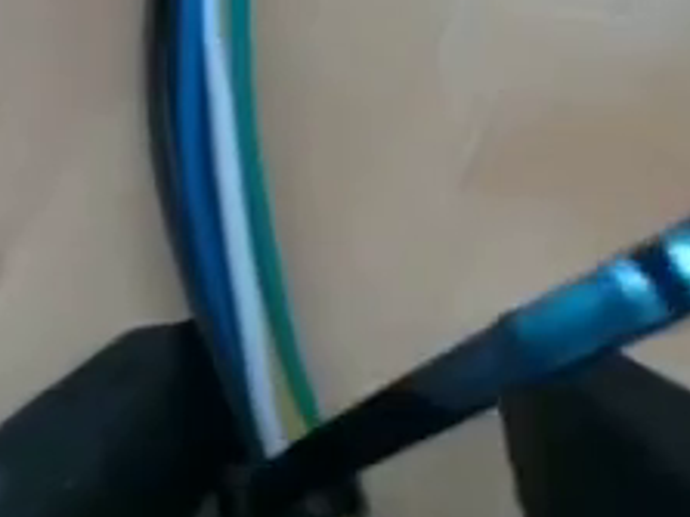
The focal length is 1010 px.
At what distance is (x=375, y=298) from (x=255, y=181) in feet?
0.056

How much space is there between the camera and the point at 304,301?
10.1 cm

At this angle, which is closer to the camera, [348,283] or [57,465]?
[57,465]

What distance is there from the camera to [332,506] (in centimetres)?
9.0

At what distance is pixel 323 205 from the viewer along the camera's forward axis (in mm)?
105

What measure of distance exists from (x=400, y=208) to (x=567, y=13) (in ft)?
0.113

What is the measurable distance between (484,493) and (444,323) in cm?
1.7

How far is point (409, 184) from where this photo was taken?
0.109 m

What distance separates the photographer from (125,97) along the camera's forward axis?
0.343 ft

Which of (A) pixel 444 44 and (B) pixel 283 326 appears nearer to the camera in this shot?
(B) pixel 283 326

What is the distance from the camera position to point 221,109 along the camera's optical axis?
10.1 cm

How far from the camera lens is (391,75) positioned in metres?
0.113

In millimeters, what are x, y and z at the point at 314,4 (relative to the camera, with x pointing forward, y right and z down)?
(114, -4, -29)

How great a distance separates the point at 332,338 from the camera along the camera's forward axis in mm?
100

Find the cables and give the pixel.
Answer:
(215, 112)

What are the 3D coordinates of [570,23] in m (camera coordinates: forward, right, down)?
(0.121, 0.026, -0.028)

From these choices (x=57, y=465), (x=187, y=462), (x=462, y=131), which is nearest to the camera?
(x=57, y=465)
